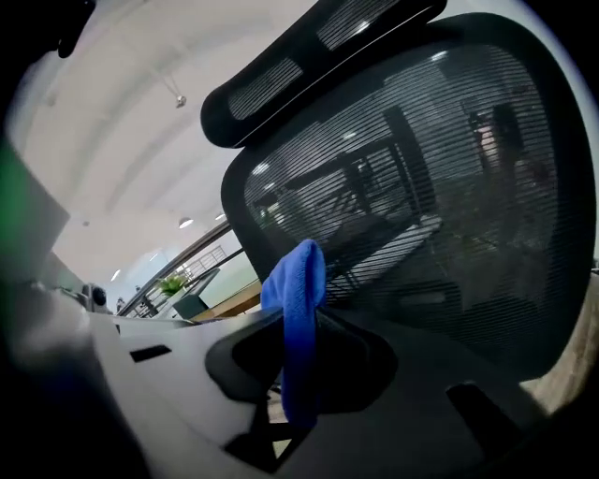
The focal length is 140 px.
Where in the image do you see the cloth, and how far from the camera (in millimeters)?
[295, 282], 91 millimeters

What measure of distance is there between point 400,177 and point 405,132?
1.65 inches

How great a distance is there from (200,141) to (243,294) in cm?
430.3

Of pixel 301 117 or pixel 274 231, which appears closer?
pixel 301 117

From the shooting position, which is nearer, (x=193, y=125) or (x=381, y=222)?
(x=381, y=222)

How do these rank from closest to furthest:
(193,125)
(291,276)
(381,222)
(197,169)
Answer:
1. (291,276)
2. (381,222)
3. (193,125)
4. (197,169)

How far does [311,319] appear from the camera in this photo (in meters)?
0.08

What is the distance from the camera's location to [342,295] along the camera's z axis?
0.16 m

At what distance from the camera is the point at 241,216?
22.9 cm

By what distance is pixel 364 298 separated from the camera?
0.15 meters

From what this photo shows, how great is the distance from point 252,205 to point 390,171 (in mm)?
189

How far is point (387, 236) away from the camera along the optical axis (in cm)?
12.5

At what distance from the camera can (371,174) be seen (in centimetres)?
11.9

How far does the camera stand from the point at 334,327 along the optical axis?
2.80 inches

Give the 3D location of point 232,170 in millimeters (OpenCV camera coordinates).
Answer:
(-123, -116, 216)

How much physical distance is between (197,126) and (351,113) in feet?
13.38

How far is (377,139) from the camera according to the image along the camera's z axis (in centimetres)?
10.6

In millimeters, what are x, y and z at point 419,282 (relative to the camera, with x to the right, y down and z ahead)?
(115, 43, 114)
